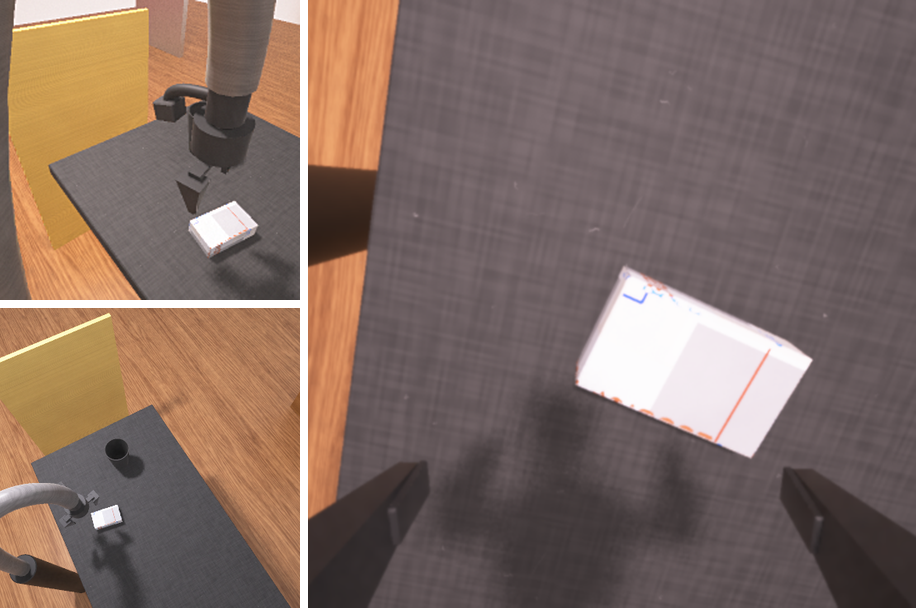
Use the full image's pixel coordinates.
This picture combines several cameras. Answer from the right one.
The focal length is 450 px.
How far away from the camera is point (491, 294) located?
0.720ft

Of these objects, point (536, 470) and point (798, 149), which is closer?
point (798, 149)

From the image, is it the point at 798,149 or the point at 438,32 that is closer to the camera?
the point at 438,32

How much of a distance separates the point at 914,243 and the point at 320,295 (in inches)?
43.86

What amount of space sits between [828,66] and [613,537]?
0.265 m

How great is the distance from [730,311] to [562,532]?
6.21 inches

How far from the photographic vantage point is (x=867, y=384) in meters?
0.244

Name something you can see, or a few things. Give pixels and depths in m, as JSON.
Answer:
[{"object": "box", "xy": [688, 364], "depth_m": 0.206}]

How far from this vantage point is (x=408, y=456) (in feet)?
0.783

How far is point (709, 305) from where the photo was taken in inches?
8.97

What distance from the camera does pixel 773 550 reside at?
268 millimetres

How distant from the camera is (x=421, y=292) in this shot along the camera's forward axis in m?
0.217

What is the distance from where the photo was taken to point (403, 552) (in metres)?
0.254

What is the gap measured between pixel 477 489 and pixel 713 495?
0.132 metres

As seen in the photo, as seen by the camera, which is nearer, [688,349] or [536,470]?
[688,349]

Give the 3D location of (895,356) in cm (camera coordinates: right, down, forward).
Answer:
(14.8, 2.8, 24.1)

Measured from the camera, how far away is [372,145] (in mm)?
921

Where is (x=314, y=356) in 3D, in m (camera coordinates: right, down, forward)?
(-0.697, 0.123, 1.026)
